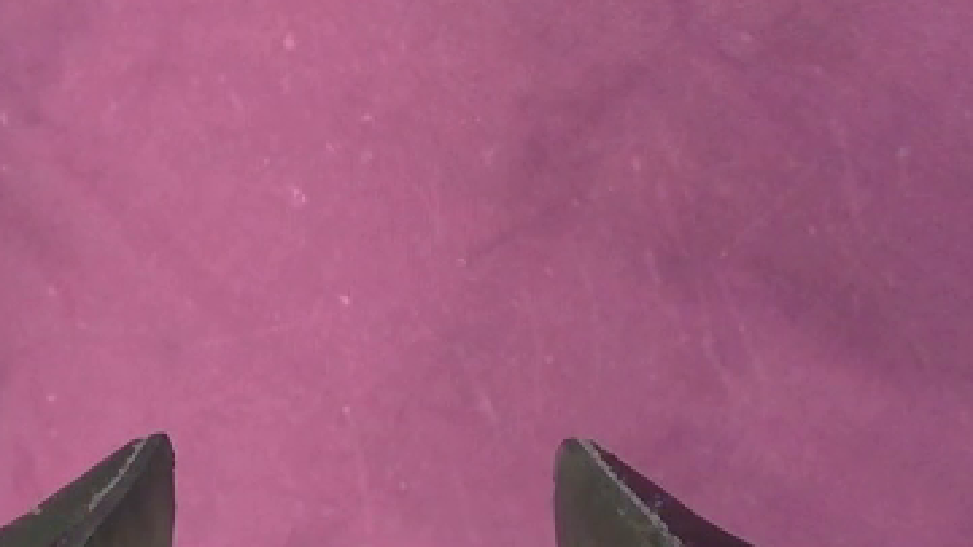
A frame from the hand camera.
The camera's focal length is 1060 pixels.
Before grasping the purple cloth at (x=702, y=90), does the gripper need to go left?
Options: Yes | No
No
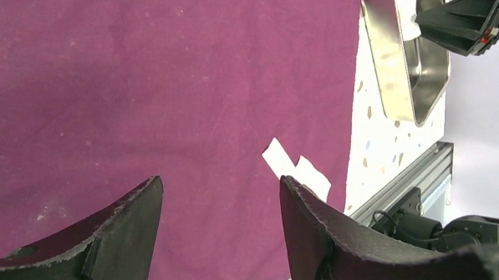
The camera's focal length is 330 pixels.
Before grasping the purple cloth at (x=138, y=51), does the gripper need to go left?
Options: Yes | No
Yes
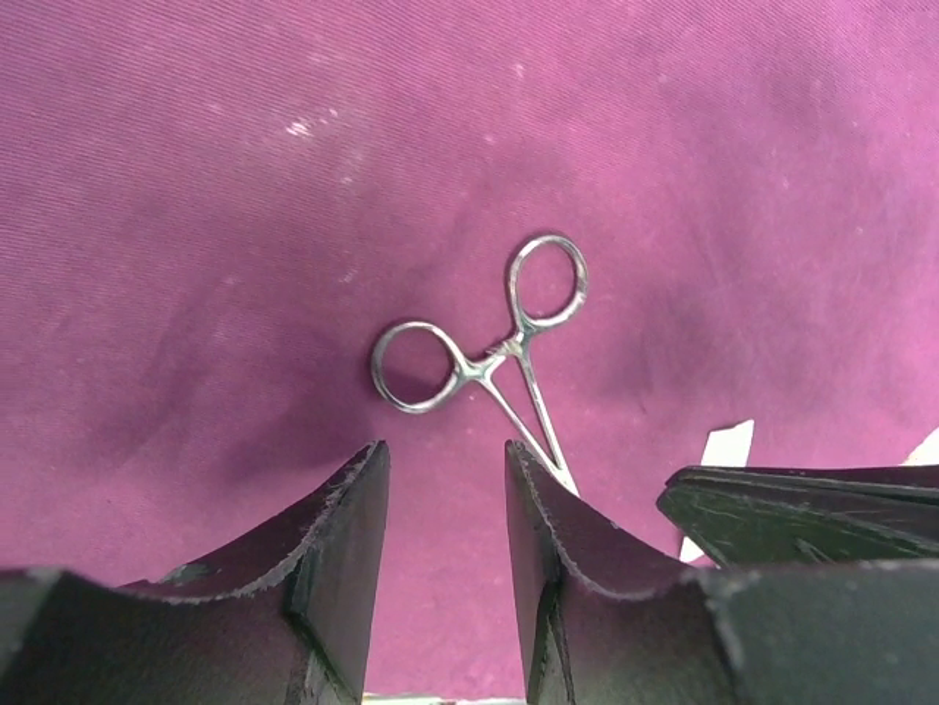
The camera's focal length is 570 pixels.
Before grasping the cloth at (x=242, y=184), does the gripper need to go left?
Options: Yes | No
Yes
